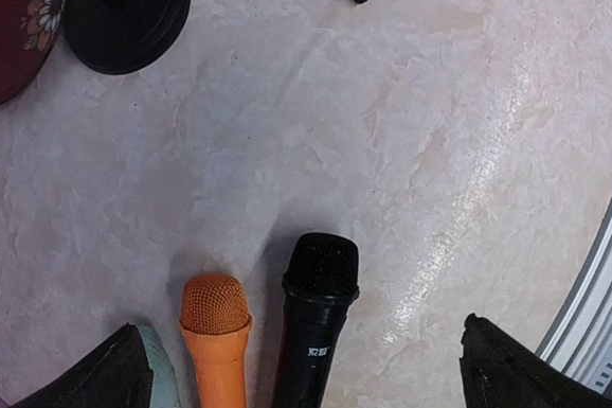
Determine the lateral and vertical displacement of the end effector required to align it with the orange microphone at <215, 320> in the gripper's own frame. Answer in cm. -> 5.3 cm to the left; 9.5 cm down
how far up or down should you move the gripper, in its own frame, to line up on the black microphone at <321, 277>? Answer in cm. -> 6.9 cm down
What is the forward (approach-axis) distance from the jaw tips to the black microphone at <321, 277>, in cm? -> 10.0 cm
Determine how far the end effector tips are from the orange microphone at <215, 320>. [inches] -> 5.5 in
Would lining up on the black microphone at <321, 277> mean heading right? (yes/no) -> Yes
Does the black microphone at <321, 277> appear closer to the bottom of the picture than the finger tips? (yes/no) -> No
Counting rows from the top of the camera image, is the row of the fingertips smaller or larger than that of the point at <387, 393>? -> Smaller
